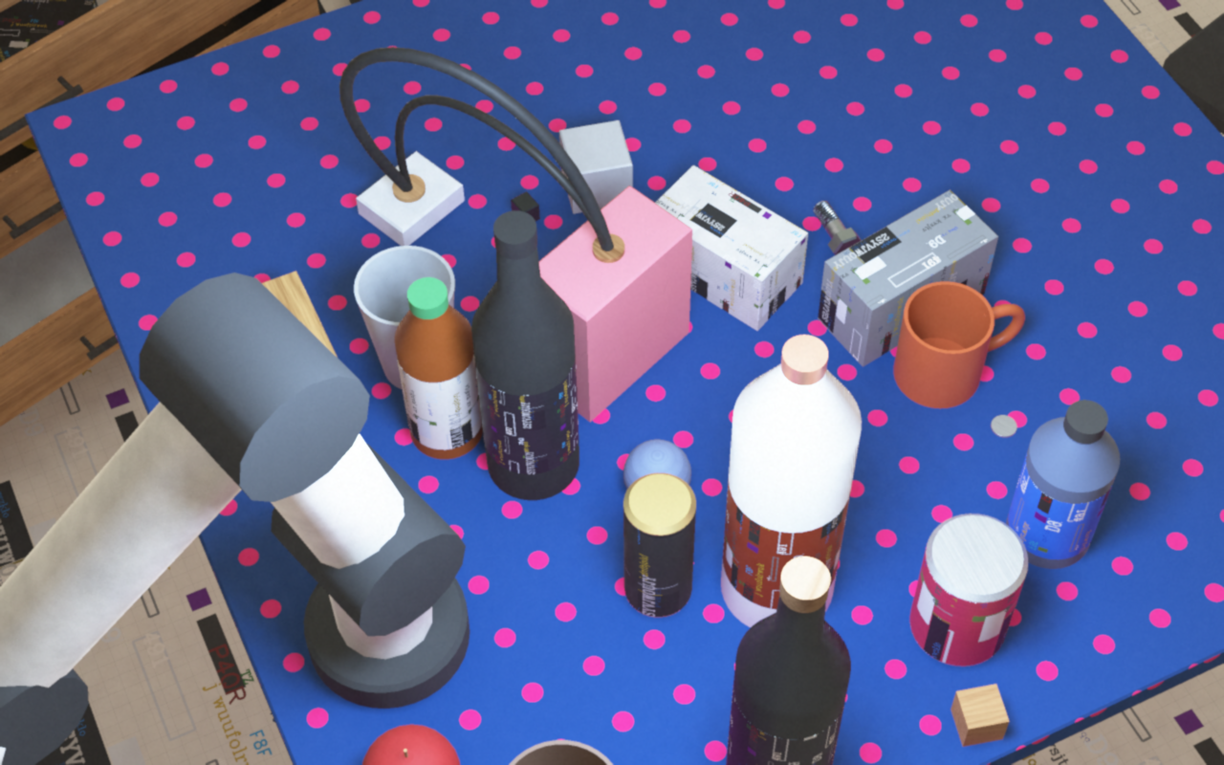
> Let me know the depth of the block near (526, 205). Use m.
Around 1.73 metres
> Let me know the depth of the bottle near (1064, 486). Use m.
Around 1.45 metres
> Let me know the depth of the box near (900, 269). Use m.
Around 1.61 metres
